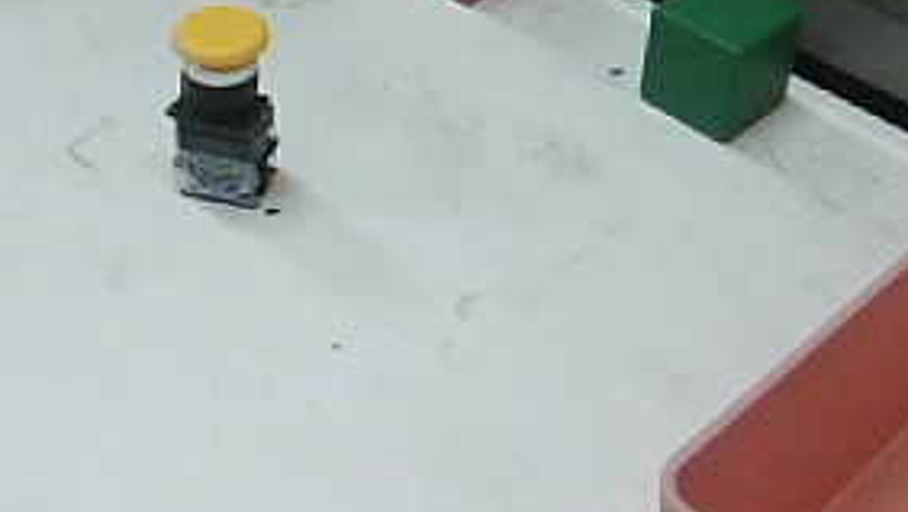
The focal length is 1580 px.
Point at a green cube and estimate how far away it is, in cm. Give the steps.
Position in the image: (722, 33)
Opposite edges: (651, 19), (787, 86)
Size in the image = √((787 − 651)² + (86 − 19)²) = 152 px
Actual size ≈ 6.9 cm
Distance from the camera = focal length × actual size / size in the image = 1580 × 6.9 / 152 = 71.7 cm
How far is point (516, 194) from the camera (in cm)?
66.6
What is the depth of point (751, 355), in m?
0.602
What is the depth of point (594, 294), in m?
0.625
